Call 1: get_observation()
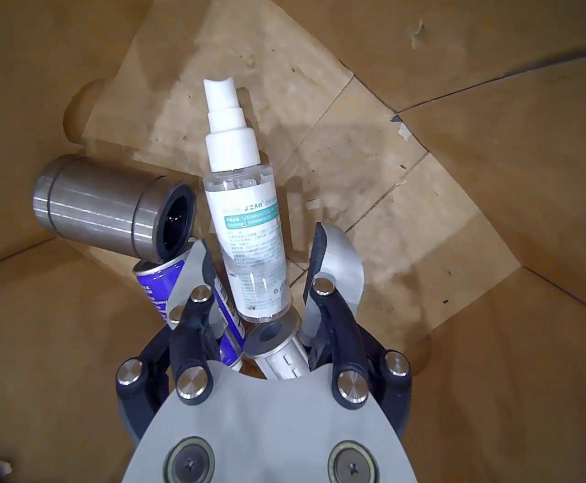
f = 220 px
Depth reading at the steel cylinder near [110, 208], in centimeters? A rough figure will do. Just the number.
11
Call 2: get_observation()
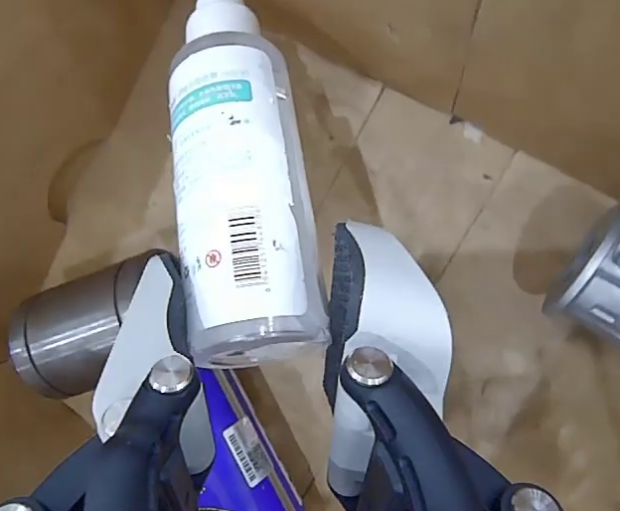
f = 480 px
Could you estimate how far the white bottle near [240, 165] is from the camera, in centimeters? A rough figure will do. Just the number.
12
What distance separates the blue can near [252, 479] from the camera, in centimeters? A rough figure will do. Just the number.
19
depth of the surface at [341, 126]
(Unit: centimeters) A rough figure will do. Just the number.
21
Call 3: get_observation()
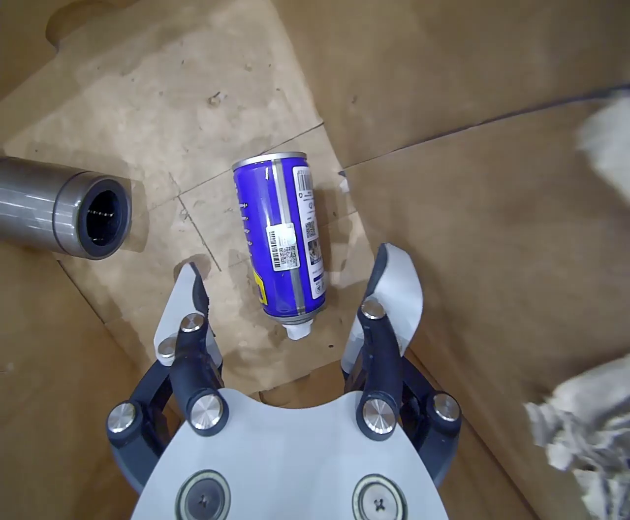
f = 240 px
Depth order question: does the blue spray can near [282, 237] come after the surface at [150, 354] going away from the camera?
no
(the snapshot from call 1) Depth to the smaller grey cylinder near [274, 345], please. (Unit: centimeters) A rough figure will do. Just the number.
14
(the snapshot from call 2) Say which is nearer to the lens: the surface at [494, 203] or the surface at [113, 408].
surface at [113, 408]
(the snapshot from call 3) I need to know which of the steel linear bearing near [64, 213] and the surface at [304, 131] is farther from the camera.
surface at [304, 131]
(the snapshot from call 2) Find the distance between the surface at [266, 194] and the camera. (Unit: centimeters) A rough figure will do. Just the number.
12
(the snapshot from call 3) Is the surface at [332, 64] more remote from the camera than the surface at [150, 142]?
no
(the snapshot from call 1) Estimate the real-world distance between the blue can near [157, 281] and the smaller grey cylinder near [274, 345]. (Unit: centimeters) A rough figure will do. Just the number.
8
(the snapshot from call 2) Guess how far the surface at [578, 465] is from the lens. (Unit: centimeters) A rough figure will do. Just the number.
19
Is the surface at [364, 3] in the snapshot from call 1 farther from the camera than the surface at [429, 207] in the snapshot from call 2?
no
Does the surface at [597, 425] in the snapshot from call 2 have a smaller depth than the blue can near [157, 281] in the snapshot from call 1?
no
